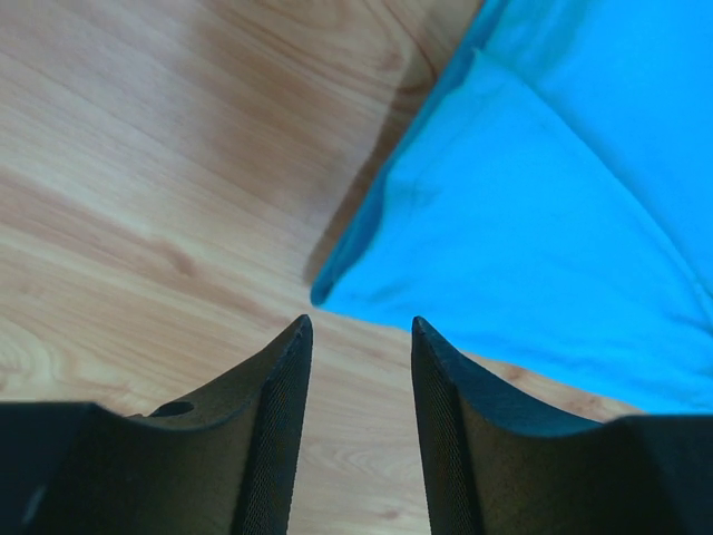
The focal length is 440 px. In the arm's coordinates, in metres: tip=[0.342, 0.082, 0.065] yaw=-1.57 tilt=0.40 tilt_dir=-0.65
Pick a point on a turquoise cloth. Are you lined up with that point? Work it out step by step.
Turquoise cloth: at (536, 220)
Going straight down, the gripper lands at: (333, 258)
Offset right in the image ≈ 0.099 m
Offset up in the image ≈ 0.008 m
Image right, in the arm's axes = (cos(yaw), sin(yaw)) = (cos(-1.57), sin(-1.57)) = (0.001, -1.000)
Image up, in the arm's axes = (-sin(yaw), cos(yaw)) = (1.000, 0.001)
Move = offset right × image right + offset up × image up = 0.099 × (0.001, -1.000) + 0.008 × (1.000, 0.001) = (0.008, -0.099) m
New position = tip + move = (0.342, 0.082) + (0.008, -0.099) = (0.350, -0.017) m
Distance to move = √(0.008² + (-0.099)²) = 0.099 m
Lined up (within 0.02 m)? 0.099 ≥ 0.02, so no
